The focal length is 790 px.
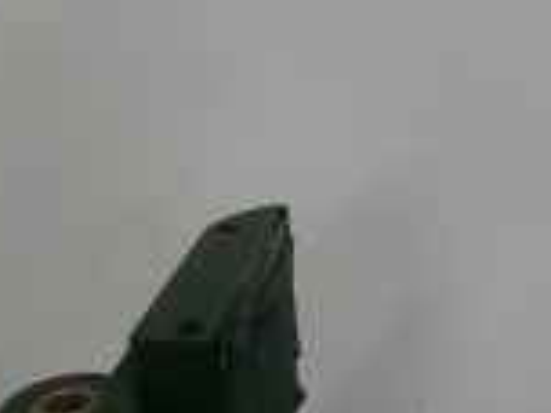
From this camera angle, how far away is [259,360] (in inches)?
3.67

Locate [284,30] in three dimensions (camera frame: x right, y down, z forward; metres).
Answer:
(0.003, -0.040, 0.190)

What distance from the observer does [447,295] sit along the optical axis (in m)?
0.16

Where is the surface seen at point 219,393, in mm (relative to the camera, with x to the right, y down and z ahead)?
(-5, 19, 81)

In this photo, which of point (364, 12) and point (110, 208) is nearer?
point (110, 208)

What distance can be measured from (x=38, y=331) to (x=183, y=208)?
0.04m

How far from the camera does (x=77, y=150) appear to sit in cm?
17.6

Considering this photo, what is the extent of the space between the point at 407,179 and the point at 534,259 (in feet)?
0.11

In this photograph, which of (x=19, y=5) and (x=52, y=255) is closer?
(x=52, y=255)

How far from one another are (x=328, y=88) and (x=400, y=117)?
18 millimetres

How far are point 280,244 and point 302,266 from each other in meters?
0.06

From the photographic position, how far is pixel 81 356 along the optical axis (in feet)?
0.52

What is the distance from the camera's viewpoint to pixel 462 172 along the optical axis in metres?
0.18

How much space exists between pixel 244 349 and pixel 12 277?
0.09 meters

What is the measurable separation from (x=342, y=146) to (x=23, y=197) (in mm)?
66

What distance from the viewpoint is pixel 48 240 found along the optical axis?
16.8cm

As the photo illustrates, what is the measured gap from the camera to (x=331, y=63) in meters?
0.19

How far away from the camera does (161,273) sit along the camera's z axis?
0.17m

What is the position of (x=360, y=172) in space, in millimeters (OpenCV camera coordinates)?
(19, -7, 175)

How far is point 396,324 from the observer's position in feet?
0.53
